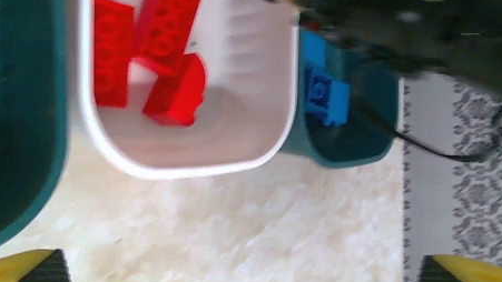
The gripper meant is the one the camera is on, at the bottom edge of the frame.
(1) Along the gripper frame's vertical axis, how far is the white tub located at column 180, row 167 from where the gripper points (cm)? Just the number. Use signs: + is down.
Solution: 6.8
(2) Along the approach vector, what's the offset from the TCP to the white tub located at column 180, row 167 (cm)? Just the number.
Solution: 14.7
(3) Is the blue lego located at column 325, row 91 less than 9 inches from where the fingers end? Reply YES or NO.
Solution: NO
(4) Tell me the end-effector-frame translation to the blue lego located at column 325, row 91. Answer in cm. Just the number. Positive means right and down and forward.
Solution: 7.4, 8.1, 29.2
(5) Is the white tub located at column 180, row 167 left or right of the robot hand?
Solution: left
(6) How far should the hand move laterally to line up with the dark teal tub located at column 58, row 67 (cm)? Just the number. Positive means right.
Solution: -8.4
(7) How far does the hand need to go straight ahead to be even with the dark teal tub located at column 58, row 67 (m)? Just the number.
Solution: 0.117
